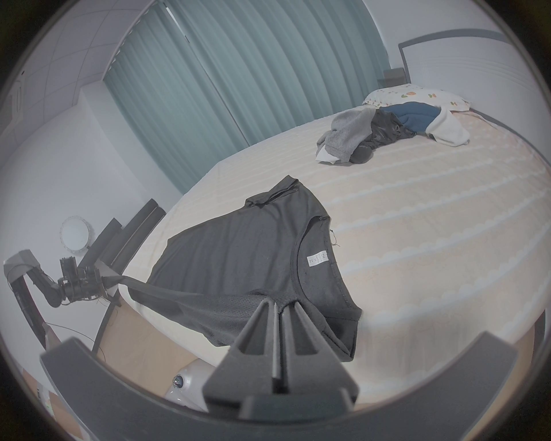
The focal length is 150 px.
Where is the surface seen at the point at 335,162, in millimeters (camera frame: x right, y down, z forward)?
(182, -177, 411)

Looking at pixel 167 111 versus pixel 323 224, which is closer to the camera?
pixel 323 224

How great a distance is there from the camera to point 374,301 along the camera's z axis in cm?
14.7

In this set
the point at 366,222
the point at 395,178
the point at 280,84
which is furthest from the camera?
the point at 280,84

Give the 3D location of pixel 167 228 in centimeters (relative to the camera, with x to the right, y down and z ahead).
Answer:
(-60.2, 4.5, 71.7)

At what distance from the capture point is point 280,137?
1060 mm

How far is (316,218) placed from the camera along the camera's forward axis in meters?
0.285

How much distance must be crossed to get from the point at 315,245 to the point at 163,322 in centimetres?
41.4

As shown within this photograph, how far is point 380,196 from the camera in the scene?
25.4 cm

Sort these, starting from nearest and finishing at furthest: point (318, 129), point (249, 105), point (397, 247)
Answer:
point (397, 247) < point (318, 129) < point (249, 105)

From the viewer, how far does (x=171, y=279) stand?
0.359 metres

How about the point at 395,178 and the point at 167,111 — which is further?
the point at 167,111

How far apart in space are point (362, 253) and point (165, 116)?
93.40 inches

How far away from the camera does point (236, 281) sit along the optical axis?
265mm

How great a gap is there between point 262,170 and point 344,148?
1.261 feet

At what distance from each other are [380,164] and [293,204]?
0.251 meters

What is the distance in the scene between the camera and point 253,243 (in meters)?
0.322

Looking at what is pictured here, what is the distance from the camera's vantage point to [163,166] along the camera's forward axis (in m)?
1.977

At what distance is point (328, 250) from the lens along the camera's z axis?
23.0 cm

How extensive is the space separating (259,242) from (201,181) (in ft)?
3.685

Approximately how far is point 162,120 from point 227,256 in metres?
2.223

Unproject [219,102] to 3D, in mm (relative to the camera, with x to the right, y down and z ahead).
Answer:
(-592, -1260, 1257)

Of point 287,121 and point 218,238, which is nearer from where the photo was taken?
point 218,238
